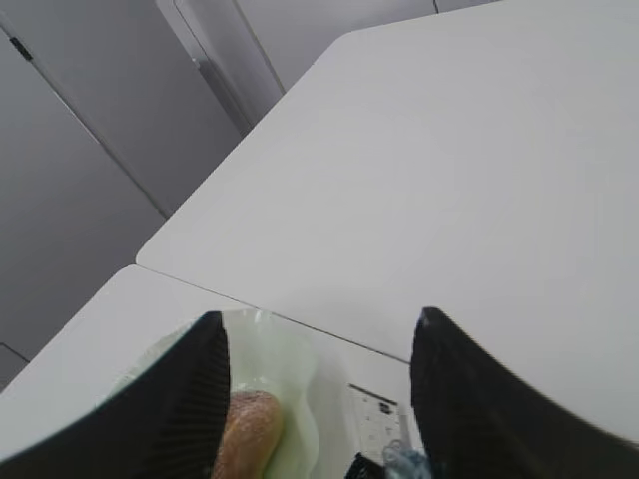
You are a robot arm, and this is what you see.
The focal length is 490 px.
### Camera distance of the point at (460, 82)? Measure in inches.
25.7 inches

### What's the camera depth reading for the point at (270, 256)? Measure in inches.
22.5 inches

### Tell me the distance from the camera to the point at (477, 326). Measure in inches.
15.1 inches

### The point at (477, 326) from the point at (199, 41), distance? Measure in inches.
45.0 inches

